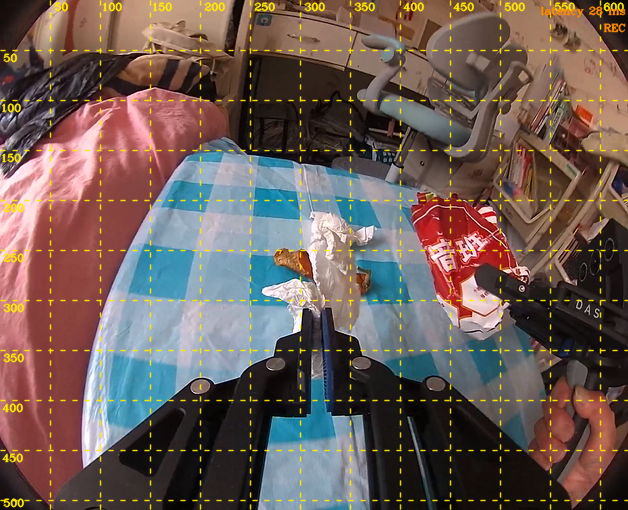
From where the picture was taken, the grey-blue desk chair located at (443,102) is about 0.522 m away.
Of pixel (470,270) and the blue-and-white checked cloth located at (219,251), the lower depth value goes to pixel (470,270).
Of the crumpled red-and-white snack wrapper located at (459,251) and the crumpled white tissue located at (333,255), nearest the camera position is the crumpled white tissue.
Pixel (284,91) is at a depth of 1.253 m.
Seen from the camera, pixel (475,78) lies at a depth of 0.419 m.
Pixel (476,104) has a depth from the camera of 0.483 m.
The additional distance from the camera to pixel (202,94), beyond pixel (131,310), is 0.365 m.
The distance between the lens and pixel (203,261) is 0.208 m.
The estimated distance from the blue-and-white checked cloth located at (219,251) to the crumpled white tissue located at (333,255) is 0.129 m.
